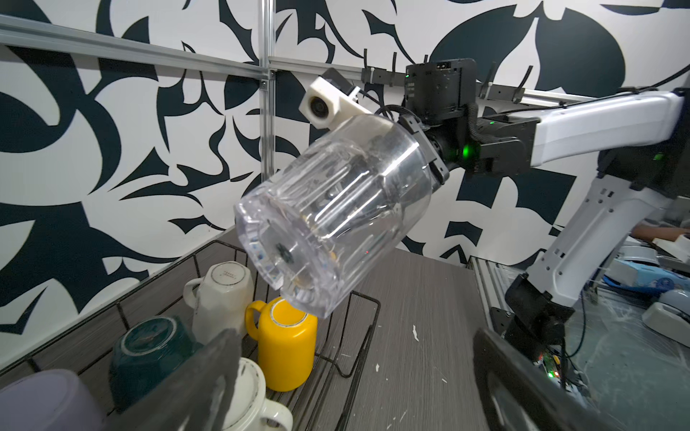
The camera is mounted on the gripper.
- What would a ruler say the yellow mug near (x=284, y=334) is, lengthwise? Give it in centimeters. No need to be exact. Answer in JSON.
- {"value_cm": 12}
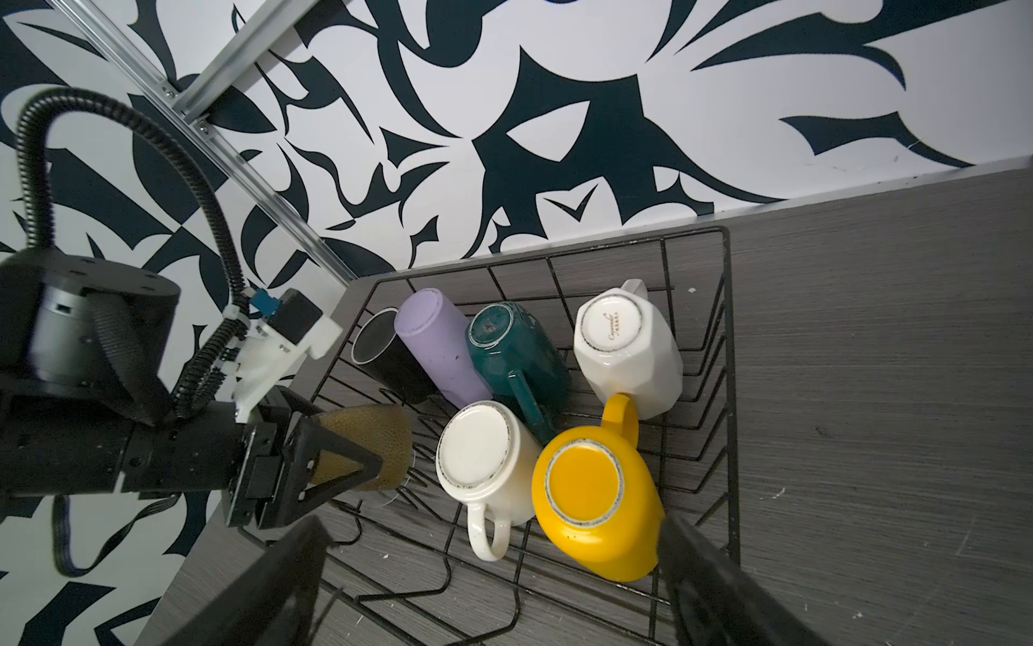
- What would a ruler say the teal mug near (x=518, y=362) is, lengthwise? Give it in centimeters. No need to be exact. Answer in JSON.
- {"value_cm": 13}
